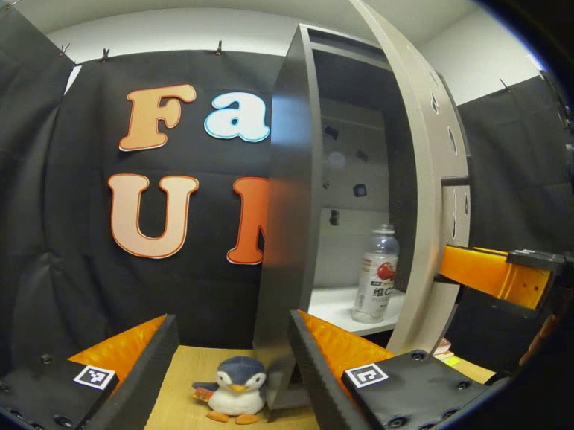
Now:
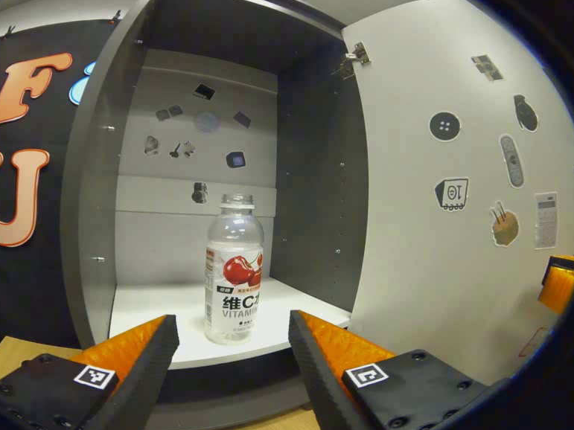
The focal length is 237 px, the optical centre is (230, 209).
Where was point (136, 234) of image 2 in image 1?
hidden
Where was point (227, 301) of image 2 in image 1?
[376, 291]
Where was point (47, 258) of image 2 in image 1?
[192, 268]
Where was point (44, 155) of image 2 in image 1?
[193, 182]
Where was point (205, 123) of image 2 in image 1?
[336, 160]
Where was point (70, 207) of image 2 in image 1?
[313, 235]
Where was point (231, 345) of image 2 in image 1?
[369, 323]
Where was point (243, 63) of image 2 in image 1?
[355, 105]
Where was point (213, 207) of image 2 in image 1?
[345, 228]
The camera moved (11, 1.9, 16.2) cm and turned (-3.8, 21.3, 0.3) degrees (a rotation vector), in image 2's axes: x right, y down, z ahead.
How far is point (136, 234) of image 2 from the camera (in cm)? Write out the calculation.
Same point in image 1: hidden, so can't triangulate
Depth by eye ≈ 43.5 cm
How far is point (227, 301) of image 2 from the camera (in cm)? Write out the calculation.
Same point in image 1: (376, 291)
Lens distortion: too large to triangulate
Depth by eye ≈ 23.6 cm
